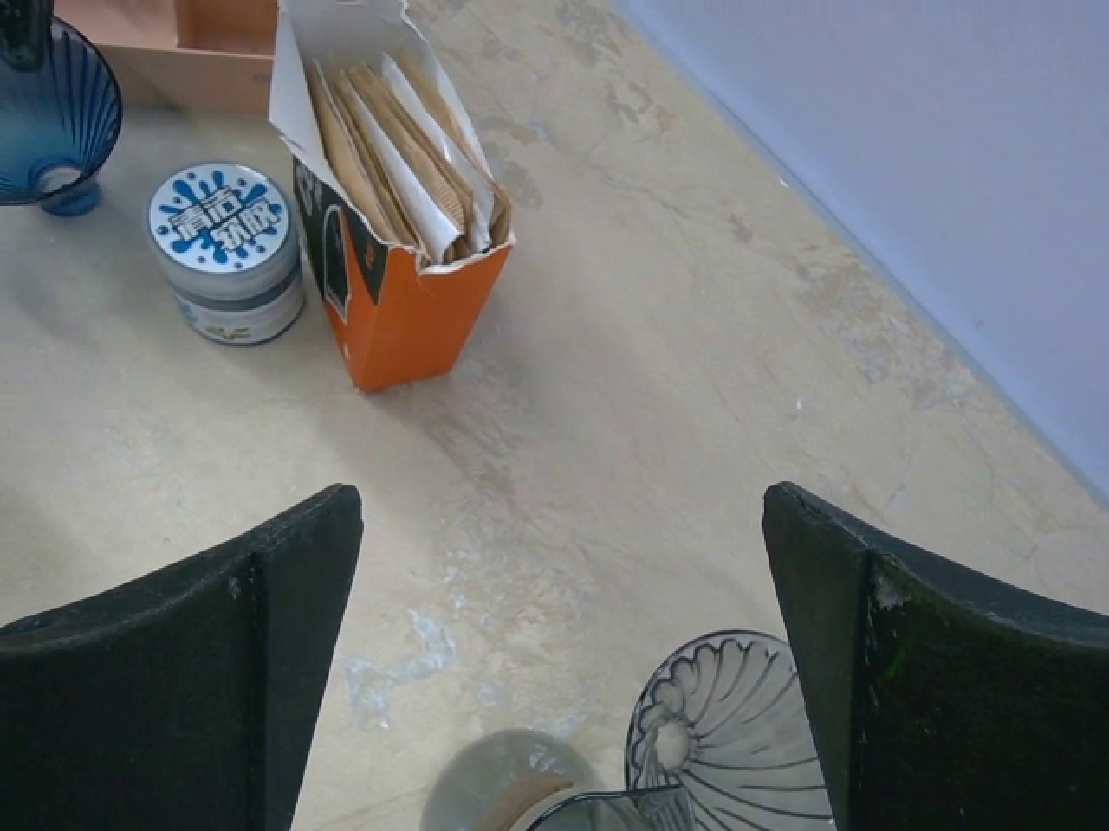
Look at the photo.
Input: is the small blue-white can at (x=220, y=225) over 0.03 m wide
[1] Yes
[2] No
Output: 1
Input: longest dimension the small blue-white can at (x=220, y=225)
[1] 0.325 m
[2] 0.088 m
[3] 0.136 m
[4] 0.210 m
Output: 2
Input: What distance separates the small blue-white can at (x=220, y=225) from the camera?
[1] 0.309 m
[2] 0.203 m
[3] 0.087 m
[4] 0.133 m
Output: 1
